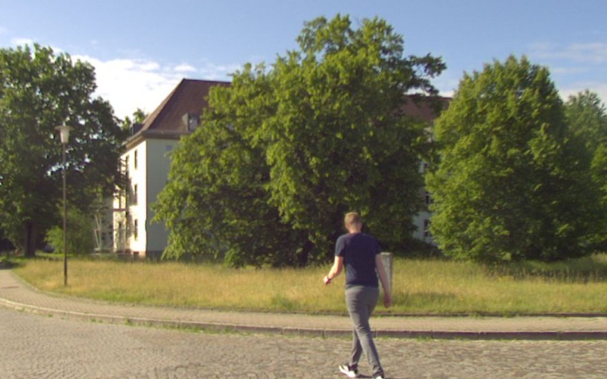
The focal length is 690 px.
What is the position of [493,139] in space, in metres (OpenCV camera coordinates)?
(10.47, -2.66, 41.77)

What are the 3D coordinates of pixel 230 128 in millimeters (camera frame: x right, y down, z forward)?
(-3571, -2848, 33704)

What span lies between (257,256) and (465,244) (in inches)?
580

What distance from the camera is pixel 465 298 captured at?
1464cm

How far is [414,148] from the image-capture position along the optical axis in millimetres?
31700

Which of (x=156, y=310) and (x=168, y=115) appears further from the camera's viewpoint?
(x=168, y=115)

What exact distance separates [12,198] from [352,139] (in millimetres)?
31230

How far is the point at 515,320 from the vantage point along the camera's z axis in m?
13.0

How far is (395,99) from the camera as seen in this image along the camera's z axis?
127 feet

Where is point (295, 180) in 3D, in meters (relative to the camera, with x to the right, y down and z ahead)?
(-0.38, -0.35, 28.30)

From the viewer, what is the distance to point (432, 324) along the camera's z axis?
41.4ft

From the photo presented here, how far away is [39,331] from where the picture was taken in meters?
11.8

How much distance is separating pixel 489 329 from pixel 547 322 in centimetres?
119

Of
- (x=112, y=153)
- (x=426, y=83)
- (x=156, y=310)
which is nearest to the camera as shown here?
(x=156, y=310)

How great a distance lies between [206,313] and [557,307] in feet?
22.4

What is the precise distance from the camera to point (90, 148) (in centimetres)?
5394

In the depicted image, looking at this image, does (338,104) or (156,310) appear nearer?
(156,310)

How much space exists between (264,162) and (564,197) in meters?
20.7

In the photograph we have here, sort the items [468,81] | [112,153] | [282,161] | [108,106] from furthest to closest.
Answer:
[108,106] > [112,153] > [468,81] > [282,161]

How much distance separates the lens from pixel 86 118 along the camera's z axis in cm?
5412

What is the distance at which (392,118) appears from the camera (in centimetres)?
3433

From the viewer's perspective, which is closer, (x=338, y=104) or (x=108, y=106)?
(x=338, y=104)

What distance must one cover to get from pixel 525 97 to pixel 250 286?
2863 cm
